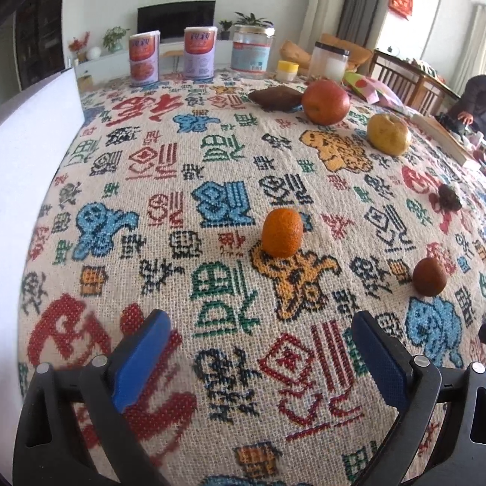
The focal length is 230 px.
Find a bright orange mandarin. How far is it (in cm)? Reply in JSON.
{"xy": [282, 233], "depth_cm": 13.7}
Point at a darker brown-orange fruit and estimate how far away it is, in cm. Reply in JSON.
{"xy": [430, 277], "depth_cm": 14.0}
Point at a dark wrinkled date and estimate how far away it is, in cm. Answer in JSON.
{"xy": [449, 197], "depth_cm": 22.3}
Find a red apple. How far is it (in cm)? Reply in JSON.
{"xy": [326, 102], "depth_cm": 25.5}
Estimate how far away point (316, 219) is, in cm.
18.0
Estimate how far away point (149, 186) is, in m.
0.178
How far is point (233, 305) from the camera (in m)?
0.133
